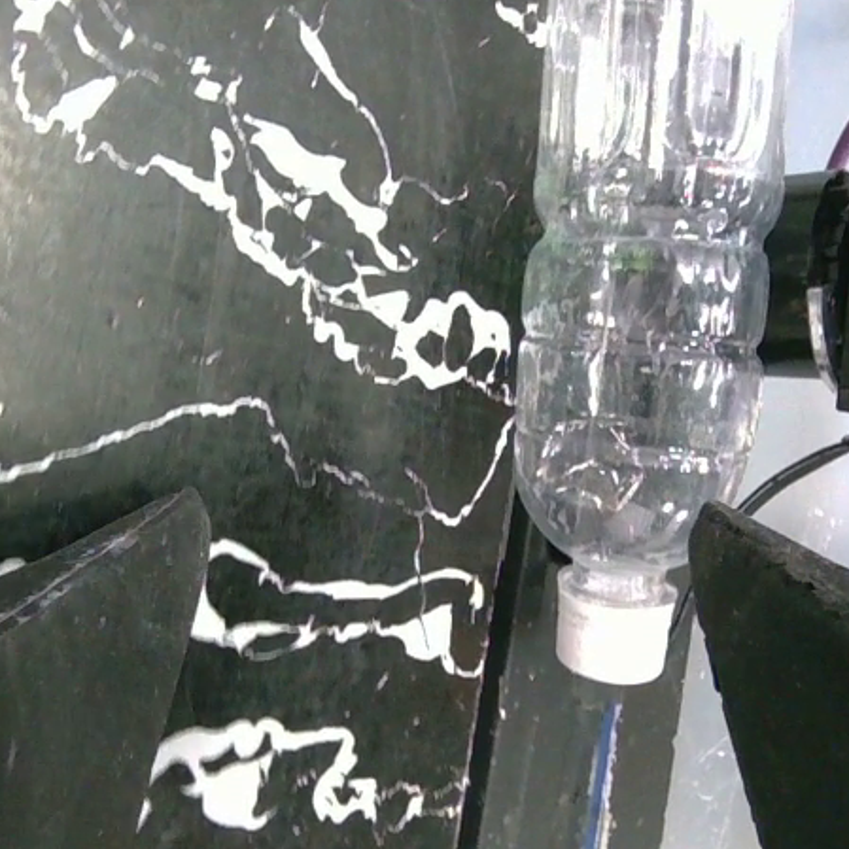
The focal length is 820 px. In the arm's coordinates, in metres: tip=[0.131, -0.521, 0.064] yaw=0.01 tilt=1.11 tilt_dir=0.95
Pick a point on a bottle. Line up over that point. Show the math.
Bottle: pixel (660, 173)
Spot straight below the gripper: (294, 496)
Error right in the picture ≈ 0.059 m
Error up in the picture ≈ 0.070 m
Picture right, in the arm's axes = (cos(yaw), sin(yaw)) = (cos(0.01), sin(0.01)) = (1.000, 0.010)
Picture up, in the arm's axes = (-sin(yaw), cos(yaw)) = (-0.010, 1.000)
Move = error right · picture right + error up · picture up = 0.059 · (1.000, 0.010) + 0.070 · (-0.010, 1.000) = (0.058, 0.071) m
Target = tip + move = (0.131, -0.521) + (0.058, 0.071) = (0.189, -0.450) m
Length of the move = √(0.058² + 0.071²) = 0.092 m
Lined up before the move (within 0.02 m)? 0.092 ≥ 0.02, so no
